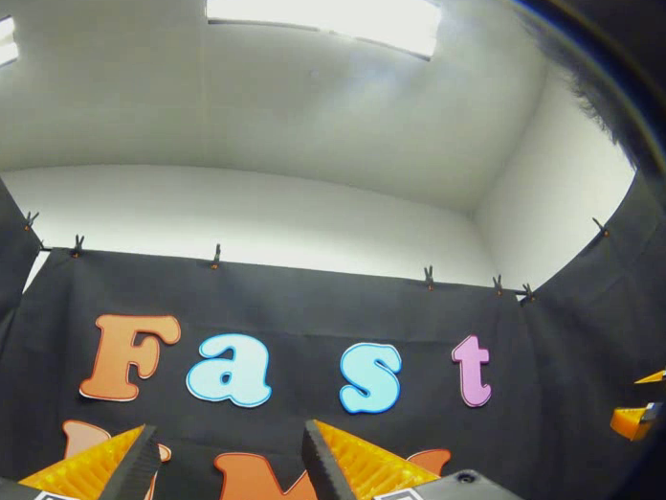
what is distance of point (45,124) to the camera

125.8 centimeters from the camera.

Estimate depth: point (312,294).

I'd estimate 93.4 centimeters.

If you stretched a string from point (279,317) straight to point (279,324), how long would it be?

Just about 2.4 centimeters.

